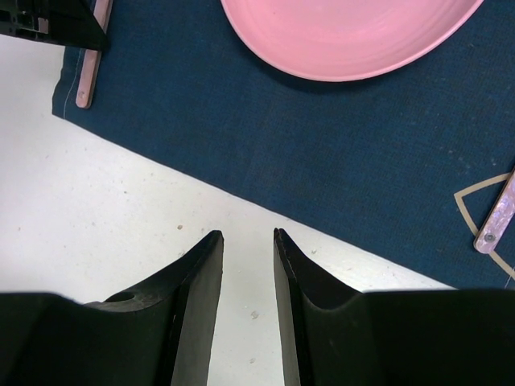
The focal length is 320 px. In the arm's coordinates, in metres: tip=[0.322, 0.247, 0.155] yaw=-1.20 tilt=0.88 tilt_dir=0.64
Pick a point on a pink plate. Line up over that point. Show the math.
Pink plate: at (346, 36)
Going straight down, the gripper lands at: (299, 212)
Offset right in the image ≈ 0.040 m
Offset up in the image ≈ 0.134 m
Image right, in the arm's axes = (cos(yaw), sin(yaw)) = (cos(-1.20), sin(-1.20)) = (0.362, -0.932)
Image up, in the arm's axes = (-sin(yaw), cos(yaw)) = (0.932, 0.362)
Move = offset right * image right + offset up * image up = 0.040 * (0.362, -0.932) + 0.134 * (0.932, 0.362) = (0.139, 0.011) m
New position = tip + move = (0.322, 0.247) + (0.139, 0.011) = (0.461, 0.258) m
Distance to move = sqrt(0.139^2 + 0.011^2) = 0.139 m
Lined up before moving (within 0.02 m)? 0.139 >= 0.02, so no
